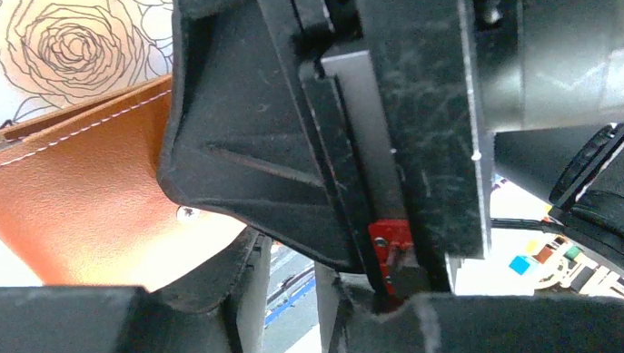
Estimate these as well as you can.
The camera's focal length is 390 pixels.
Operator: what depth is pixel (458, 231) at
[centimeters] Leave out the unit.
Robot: 5.6
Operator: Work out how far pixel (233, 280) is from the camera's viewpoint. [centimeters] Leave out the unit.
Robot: 8.3
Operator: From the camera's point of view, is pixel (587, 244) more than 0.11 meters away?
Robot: Yes.
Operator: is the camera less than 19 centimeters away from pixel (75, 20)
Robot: Yes.
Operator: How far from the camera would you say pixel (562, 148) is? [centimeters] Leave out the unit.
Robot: 24.6
